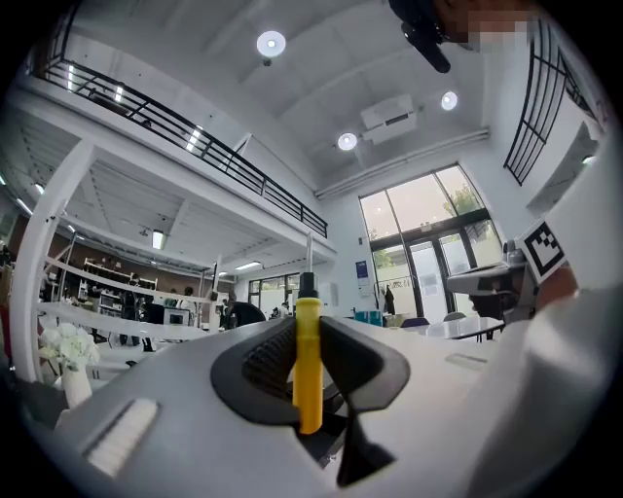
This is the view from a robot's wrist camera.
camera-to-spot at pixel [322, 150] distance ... 4.72 meters.
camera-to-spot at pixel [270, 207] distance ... 2.53 meters.
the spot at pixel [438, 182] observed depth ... 3.56 meters.
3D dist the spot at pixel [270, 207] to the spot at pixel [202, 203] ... 1.12 meters.
